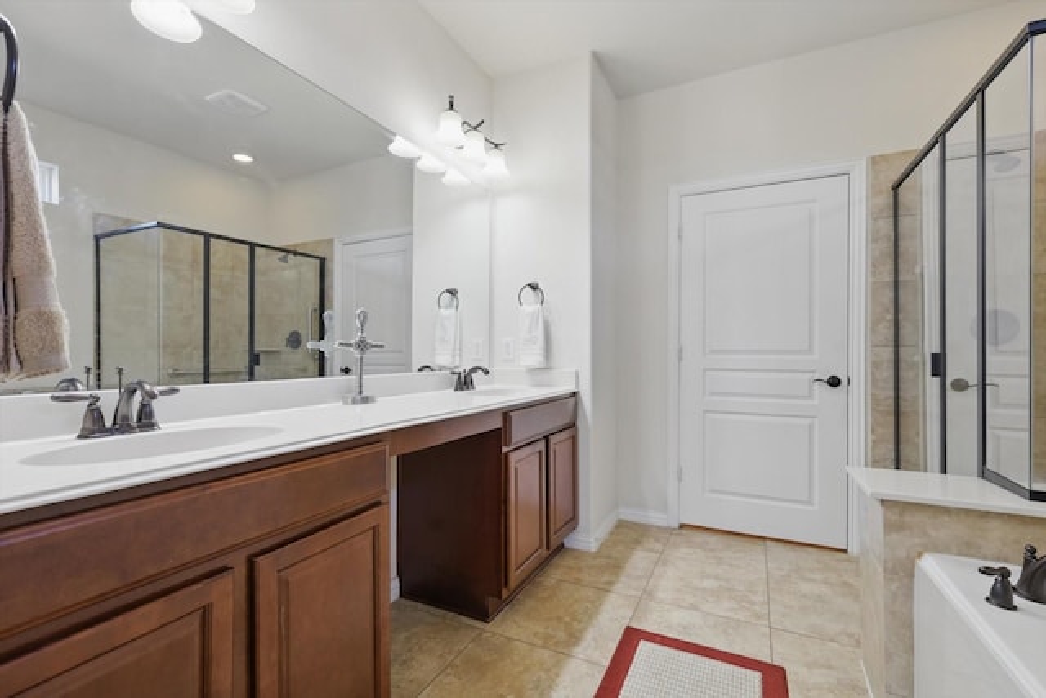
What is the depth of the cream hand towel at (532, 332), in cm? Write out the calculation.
Endpoints: (533, 304), (532, 368)
Physical span: about 34.5 cm
Apparent span = sqrt((533 - 532)^2 + (368 - 304)^2) = 64 px
Focal length: about 480 px
Distance from the camera = focal length * physical span / apparent span = 480 * 34.5 / 64 = 258.8 cm
